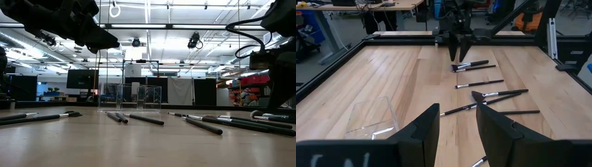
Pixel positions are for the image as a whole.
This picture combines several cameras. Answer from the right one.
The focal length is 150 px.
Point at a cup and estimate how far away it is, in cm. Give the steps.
Location: (372, 118)
Opposite edges: (347, 125), (395, 115)
Size in the image = sqrt((395 - 347)^2 + (125 - 115)^2) = 49 px
Real size: about 9.8 cm
Distance from the camera = focal length * real size / size in the image = 150 * 9.8 / 49 = 30.0 cm
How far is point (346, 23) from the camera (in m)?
3.749
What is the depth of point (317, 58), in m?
2.460
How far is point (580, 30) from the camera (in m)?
2.750
